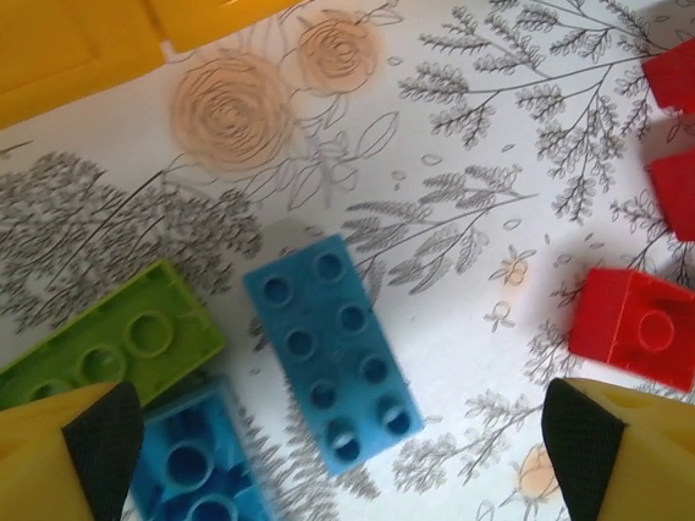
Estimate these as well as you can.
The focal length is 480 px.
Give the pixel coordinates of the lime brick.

x=97, y=347

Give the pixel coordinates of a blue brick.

x=331, y=350

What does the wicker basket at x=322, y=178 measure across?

I don't see a wicker basket.

